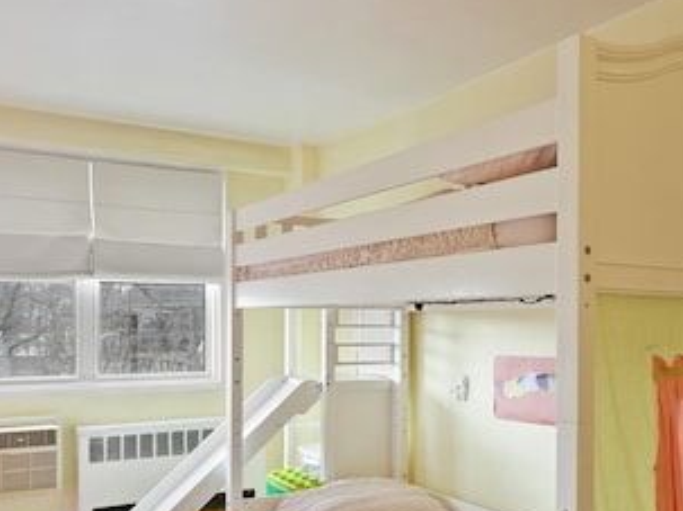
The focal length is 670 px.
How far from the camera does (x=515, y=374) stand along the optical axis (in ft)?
10.8

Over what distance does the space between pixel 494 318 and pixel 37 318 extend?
2.71m

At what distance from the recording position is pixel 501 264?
1.85 meters

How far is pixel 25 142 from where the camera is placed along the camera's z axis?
395 cm

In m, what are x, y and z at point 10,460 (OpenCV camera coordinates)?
(-1.92, 1.19, 3.70)

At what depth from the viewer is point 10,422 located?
374 centimetres

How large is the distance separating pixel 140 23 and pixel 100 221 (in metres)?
1.64

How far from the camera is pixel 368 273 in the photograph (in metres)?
2.39

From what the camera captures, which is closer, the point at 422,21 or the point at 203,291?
the point at 422,21

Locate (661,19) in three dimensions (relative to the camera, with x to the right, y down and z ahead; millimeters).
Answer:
(1222, -894, 2775)

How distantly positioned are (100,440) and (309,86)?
94.9 inches

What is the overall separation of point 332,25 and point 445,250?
1.35m

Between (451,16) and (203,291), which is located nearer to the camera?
(451,16)

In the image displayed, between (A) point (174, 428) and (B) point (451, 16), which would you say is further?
(A) point (174, 428)

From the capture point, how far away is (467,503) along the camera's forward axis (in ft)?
11.4

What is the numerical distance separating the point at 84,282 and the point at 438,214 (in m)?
2.85

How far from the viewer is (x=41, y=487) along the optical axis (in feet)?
12.4

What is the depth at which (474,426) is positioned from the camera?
3.51m

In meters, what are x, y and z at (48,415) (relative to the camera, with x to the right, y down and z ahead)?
(-1.77, 0.97, 3.89)

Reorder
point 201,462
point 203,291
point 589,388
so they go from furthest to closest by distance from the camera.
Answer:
point 203,291 → point 201,462 → point 589,388

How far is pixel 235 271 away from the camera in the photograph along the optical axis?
11.1 ft

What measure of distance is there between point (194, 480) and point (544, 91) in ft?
8.31

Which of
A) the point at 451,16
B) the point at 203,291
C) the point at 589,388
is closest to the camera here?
the point at 589,388
